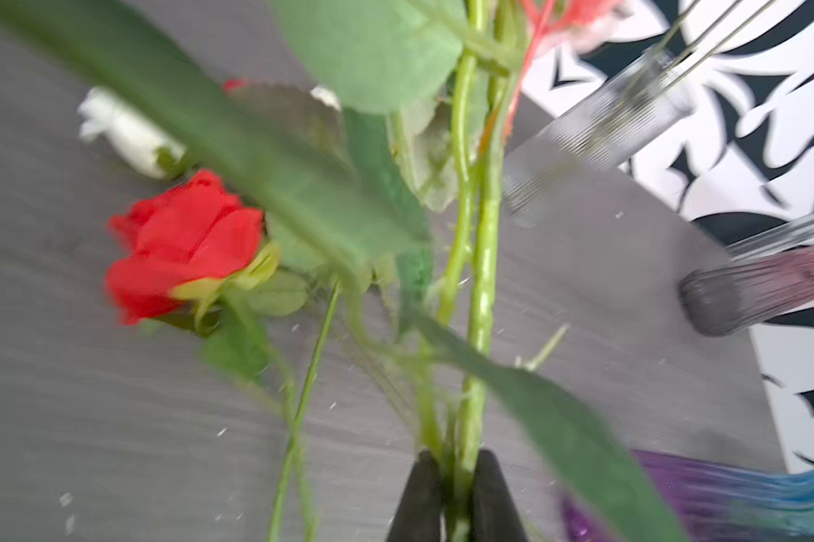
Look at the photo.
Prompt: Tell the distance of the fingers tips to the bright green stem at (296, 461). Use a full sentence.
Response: The straight-line distance between the gripper tips and the bright green stem at (296, 461) is 202 millimeters.

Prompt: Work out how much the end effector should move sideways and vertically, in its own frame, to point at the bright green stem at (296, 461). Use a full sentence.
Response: Move the gripper 97 millimeters to the left and 139 millimeters down.

